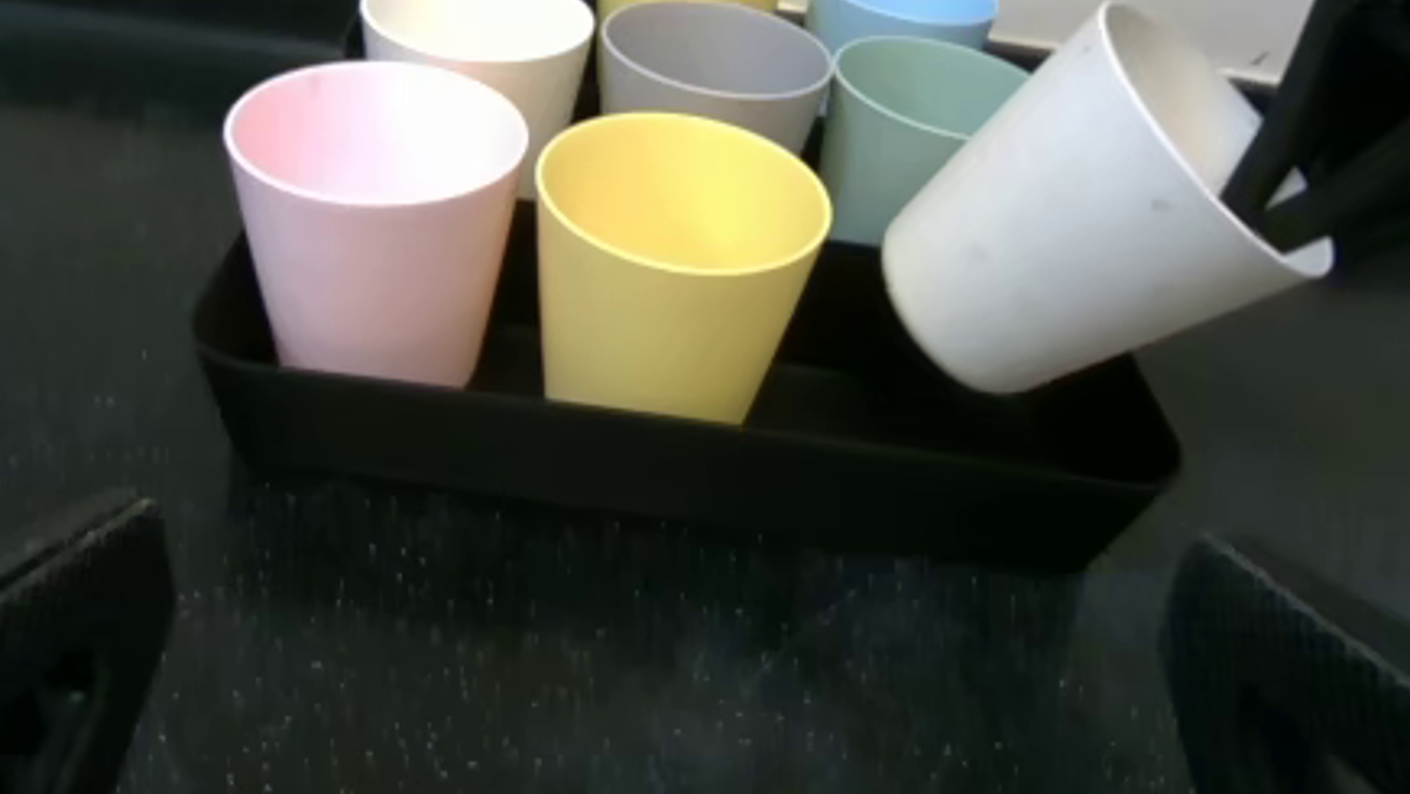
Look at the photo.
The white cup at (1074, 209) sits 9.6 in from the camera.
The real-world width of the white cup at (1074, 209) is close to 2.7 in.
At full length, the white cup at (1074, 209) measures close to 4.1 in.
